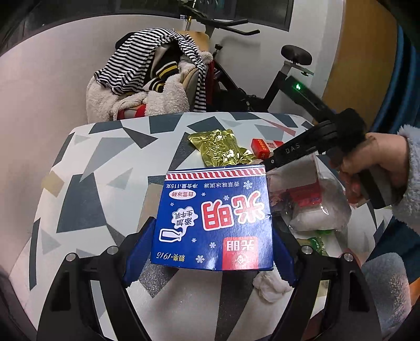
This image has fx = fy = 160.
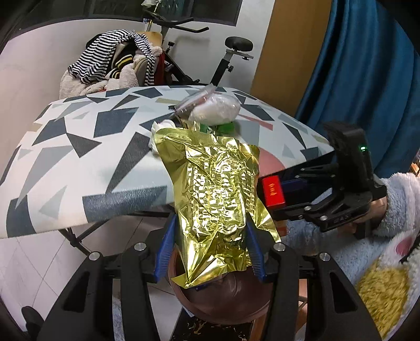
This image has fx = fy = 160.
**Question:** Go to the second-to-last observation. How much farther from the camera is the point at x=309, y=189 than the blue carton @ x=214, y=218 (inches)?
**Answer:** 4.7 inches.

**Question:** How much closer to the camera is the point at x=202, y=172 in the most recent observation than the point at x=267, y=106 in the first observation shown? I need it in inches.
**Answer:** 33.7 inches.

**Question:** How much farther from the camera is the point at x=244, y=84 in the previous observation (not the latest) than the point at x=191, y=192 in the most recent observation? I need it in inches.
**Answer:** 41.5 inches.

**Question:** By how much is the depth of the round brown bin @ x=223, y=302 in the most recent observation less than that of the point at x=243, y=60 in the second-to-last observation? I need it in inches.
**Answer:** 25.9 inches.

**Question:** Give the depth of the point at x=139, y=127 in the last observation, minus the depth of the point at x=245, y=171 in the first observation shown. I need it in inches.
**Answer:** 7.3 inches.

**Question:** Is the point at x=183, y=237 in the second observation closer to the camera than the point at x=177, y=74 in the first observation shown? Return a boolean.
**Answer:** True

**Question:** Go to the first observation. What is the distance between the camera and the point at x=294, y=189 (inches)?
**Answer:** 9.6 inches.

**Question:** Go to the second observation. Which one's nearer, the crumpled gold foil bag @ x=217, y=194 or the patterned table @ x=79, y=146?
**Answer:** The crumpled gold foil bag.

